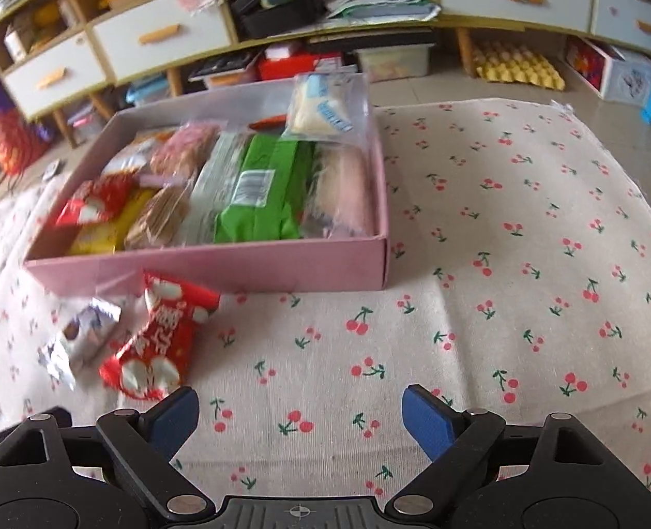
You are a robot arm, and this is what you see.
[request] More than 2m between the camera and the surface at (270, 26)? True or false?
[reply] False.
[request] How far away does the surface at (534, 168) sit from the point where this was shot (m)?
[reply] Roughly 0.271m.
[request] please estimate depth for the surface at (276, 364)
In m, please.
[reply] Roughly 0.202m.
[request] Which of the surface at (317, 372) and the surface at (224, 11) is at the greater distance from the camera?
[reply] The surface at (224, 11).
